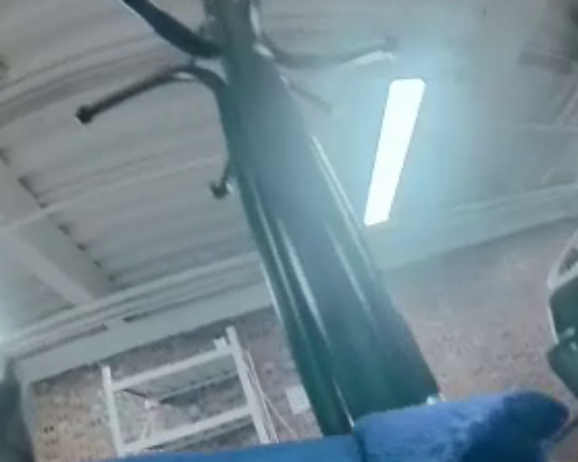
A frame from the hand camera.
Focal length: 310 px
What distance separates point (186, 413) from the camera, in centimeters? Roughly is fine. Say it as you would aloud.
two hundred forty-three centimetres
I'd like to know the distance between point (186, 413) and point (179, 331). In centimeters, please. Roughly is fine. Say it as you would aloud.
seventy-four centimetres
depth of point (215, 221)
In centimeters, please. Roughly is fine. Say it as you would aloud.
two hundred eighty-four centimetres
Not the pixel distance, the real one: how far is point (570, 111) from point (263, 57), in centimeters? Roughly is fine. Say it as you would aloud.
three hundred fifty-four centimetres
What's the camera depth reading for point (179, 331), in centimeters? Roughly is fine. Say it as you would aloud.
two hundred eighty-six centimetres
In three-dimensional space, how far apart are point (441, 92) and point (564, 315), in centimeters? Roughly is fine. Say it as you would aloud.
two hundred five centimetres
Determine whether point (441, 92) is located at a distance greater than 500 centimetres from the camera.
nope
